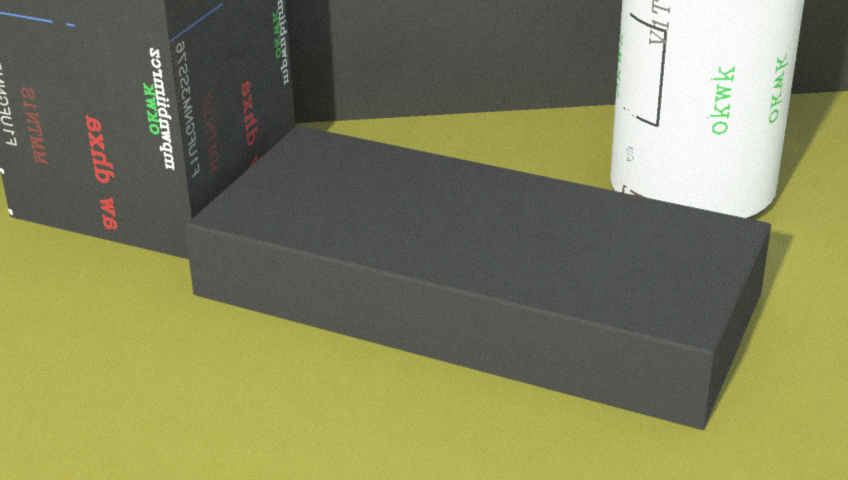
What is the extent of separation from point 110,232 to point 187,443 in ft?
0.334

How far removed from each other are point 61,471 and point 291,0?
0.194 metres

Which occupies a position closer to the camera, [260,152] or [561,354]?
[561,354]

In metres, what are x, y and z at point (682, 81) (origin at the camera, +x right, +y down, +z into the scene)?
(0.075, -0.046, 0.394)

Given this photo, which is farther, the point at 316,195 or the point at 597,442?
the point at 316,195

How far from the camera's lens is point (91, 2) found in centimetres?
37.6

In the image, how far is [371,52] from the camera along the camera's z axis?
47.6 centimetres

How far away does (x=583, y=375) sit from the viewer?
0.350 metres

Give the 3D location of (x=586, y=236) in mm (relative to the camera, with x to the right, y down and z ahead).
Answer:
(45, -1, 374)

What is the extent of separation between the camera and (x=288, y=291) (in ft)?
1.244

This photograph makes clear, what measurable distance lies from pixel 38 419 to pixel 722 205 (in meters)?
0.210

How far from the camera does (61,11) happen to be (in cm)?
38.2

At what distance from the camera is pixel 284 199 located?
15.49 inches

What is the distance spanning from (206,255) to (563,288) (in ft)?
0.342

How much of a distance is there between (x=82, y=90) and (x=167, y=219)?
46mm

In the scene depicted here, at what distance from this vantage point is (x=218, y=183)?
41.4cm

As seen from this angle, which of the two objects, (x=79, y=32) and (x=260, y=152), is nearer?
(x=79, y=32)

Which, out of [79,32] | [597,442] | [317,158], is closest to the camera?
[597,442]

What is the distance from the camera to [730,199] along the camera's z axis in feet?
1.356

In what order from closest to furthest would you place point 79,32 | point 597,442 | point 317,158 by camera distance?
point 597,442 → point 79,32 → point 317,158

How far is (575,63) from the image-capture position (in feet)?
1.594

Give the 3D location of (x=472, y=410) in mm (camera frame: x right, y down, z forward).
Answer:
(13, 44, 352)

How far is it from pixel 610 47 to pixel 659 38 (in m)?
0.093
